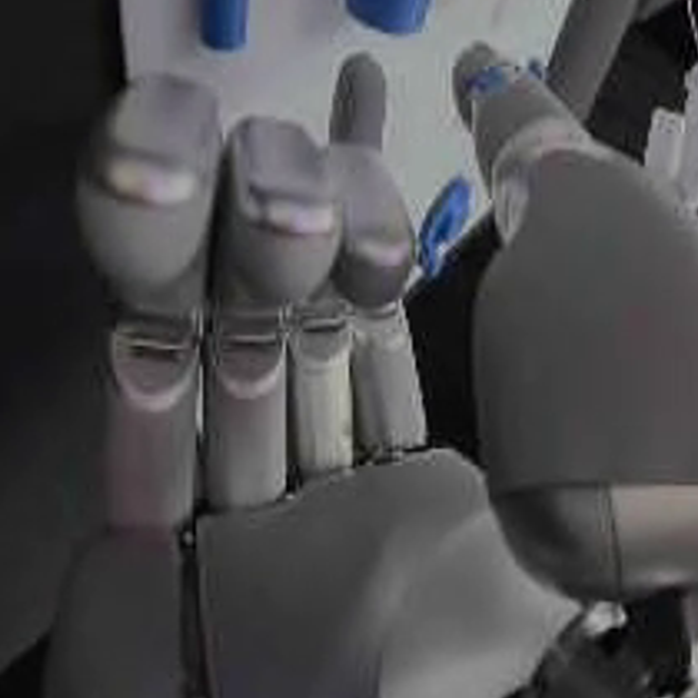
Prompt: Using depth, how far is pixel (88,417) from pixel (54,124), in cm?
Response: Approximately 13.1 cm.

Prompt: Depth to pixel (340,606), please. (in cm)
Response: Depth: 7.6 cm.

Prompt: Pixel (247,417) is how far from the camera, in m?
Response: The depth is 0.095 m.

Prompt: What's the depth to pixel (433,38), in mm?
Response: Around 207 mm.

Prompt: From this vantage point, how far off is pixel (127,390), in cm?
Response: Close to 8.1 cm.

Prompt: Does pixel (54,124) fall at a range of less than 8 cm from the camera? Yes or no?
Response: No

